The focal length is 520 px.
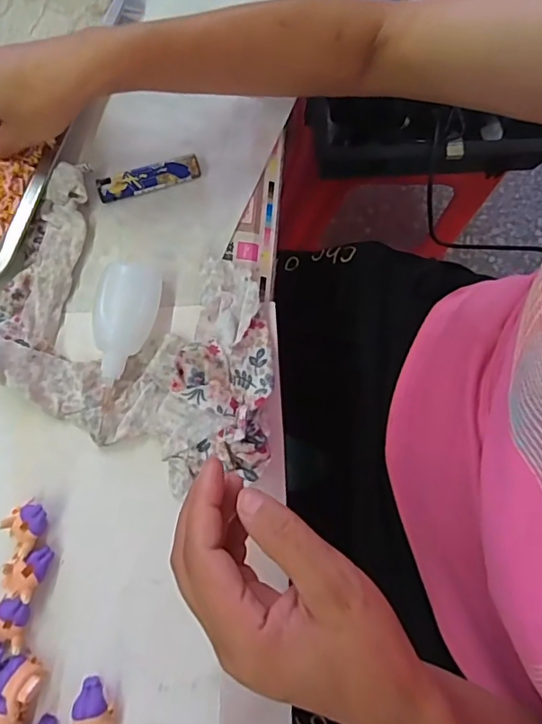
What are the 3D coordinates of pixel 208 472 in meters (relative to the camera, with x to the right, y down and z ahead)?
(-0.033, 0.052, 0.280)

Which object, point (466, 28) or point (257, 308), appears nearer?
point (466, 28)

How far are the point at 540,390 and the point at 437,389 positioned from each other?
12.3 cm

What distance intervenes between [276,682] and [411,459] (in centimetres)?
19.7

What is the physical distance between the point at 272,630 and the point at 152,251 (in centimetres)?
25.3

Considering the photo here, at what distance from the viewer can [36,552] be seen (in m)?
0.35

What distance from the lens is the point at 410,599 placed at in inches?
17.30

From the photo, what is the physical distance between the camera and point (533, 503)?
281 millimetres

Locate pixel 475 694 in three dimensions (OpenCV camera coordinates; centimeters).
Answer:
(10.1, 16.2, 31.5)

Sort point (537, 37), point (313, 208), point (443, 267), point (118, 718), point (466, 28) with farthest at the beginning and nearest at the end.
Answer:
point (313, 208), point (443, 267), point (118, 718), point (466, 28), point (537, 37)

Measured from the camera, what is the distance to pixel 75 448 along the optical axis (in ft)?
1.19

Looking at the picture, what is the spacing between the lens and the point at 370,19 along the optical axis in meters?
0.32

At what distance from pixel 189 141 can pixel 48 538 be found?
30.3 cm

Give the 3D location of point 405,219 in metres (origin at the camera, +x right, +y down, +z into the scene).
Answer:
(0.286, -0.318, 1.117)

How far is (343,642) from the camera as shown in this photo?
0.831ft

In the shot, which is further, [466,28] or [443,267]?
[443,267]

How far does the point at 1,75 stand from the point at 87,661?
367mm

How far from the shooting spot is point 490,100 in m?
0.31

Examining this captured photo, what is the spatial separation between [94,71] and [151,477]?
0.27 meters

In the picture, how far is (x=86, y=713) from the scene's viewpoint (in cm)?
33.9

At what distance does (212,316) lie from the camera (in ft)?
1.24

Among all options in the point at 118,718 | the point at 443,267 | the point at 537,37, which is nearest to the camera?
the point at 537,37
